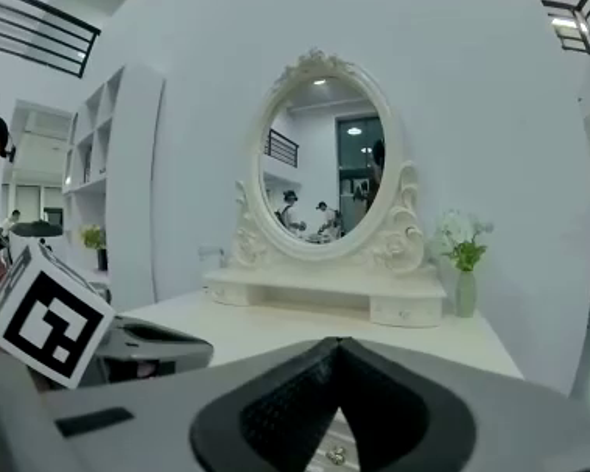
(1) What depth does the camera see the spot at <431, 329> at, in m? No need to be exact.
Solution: 0.47 m
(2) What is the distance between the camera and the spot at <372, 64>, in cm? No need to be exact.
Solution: 62 cm
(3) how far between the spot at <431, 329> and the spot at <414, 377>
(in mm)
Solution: 515 mm
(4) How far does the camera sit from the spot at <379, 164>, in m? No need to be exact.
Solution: 0.66 m
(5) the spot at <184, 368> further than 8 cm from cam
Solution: Yes
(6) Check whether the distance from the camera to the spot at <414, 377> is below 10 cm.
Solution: Yes
